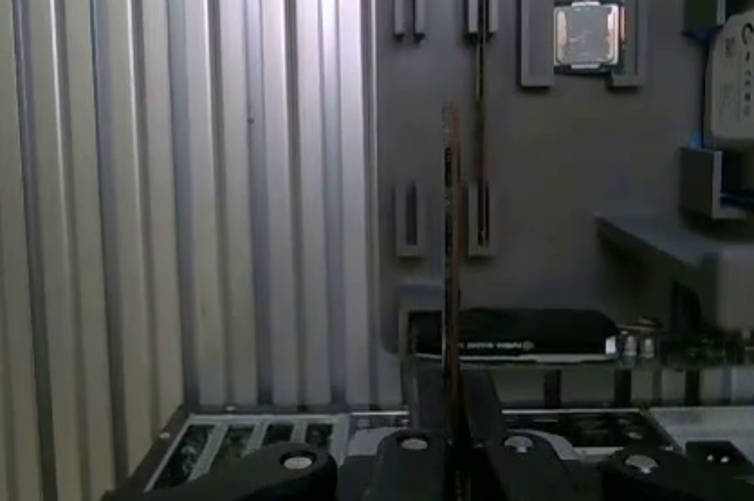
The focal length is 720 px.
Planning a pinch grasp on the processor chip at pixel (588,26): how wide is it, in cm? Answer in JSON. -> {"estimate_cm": 3.3}
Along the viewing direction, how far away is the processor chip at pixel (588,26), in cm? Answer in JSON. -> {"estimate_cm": 35.9}
